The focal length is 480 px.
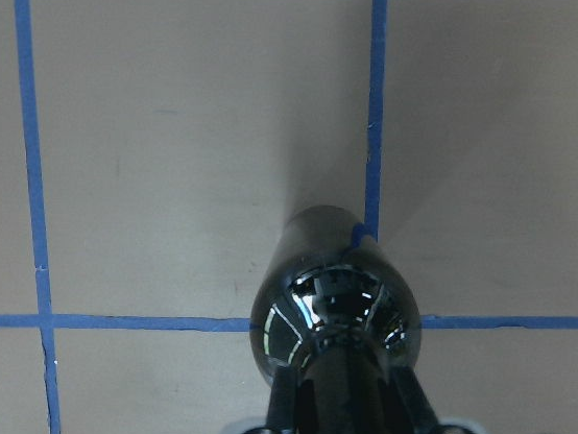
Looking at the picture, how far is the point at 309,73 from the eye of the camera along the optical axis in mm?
332

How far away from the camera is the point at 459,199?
1.129 ft

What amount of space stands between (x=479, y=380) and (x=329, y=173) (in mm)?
199

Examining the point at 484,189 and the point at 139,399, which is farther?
the point at 139,399

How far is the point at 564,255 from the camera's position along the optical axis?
34.9cm

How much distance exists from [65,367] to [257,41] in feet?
0.926

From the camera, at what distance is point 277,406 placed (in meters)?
0.132

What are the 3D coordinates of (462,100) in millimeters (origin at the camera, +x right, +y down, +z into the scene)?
(121, -81, 332)

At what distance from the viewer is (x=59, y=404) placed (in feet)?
1.247

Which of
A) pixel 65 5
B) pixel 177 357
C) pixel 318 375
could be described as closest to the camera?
pixel 318 375

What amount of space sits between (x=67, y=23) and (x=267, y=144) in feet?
0.513

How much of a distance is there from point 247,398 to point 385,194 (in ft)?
0.620

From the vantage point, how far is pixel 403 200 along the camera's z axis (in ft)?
1.134

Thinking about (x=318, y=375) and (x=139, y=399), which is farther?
(x=139, y=399)

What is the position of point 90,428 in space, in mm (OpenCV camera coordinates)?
(-156, 166, 383)

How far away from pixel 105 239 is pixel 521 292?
0.310 metres

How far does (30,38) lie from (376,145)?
0.811ft

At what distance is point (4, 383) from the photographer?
378 millimetres

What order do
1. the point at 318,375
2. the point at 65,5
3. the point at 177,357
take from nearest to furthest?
1. the point at 318,375
2. the point at 65,5
3. the point at 177,357

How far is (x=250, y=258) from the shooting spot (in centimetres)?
35.6

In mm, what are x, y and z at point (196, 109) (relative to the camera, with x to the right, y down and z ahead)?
(-64, -75, 339)

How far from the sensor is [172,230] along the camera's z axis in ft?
1.161

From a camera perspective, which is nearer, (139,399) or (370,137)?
(370,137)
